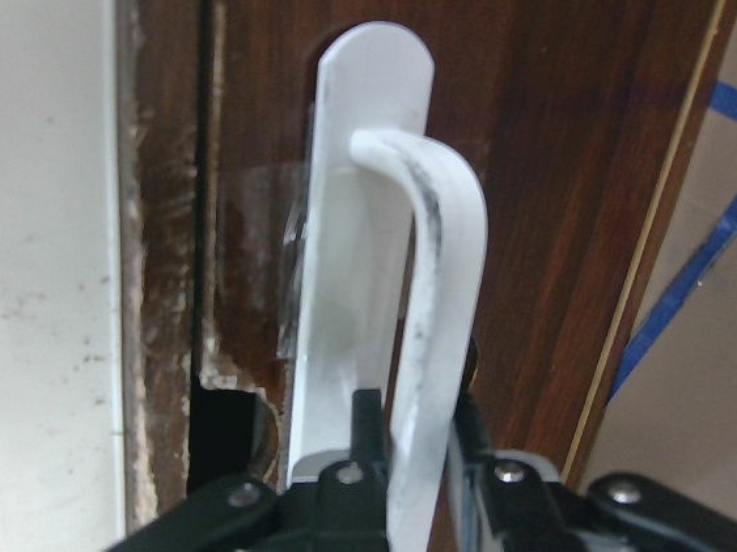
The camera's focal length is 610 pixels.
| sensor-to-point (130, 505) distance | 0.147 metres |
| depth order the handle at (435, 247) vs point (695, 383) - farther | point (695, 383) |
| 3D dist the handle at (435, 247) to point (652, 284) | 0.169 metres |
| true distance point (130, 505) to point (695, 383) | 0.211 metres |
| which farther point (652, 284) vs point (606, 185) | point (652, 284) |
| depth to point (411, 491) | 0.138 metres |
